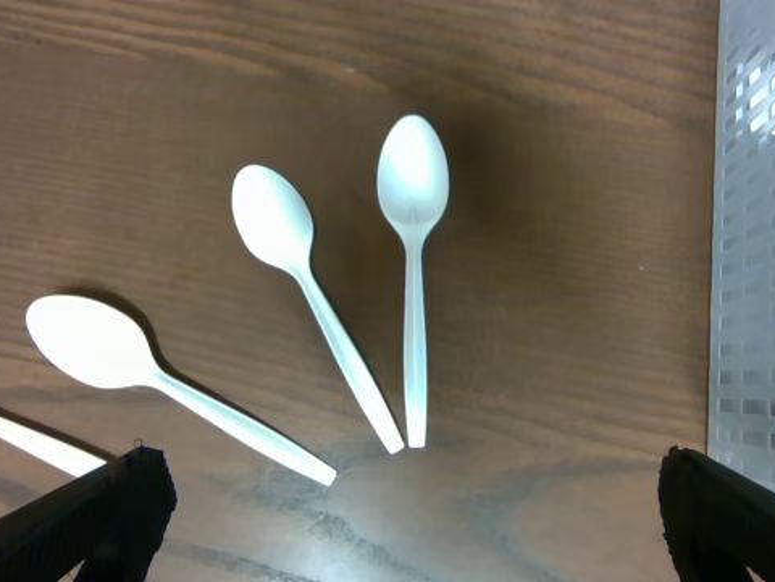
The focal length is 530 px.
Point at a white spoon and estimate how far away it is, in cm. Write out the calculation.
Position in the image: (414, 164)
Opposite edges: (413, 115), (413, 447)
Apparent size = 447 - 115 = 332 px
Physical size: about 17.0 cm
Distance = focal length * physical size / apparent size = 530 * 17.0 / 332 = 27.1 cm
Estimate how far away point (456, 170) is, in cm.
28.5
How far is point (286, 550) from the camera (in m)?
0.250
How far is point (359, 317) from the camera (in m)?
0.269
